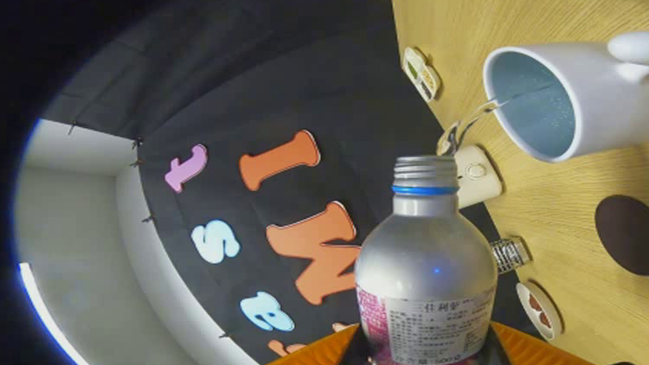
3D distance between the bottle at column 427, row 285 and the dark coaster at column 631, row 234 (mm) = 231
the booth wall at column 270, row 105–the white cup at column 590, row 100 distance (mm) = 908
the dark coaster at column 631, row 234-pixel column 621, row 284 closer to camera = dark coaster at column 631, row 234
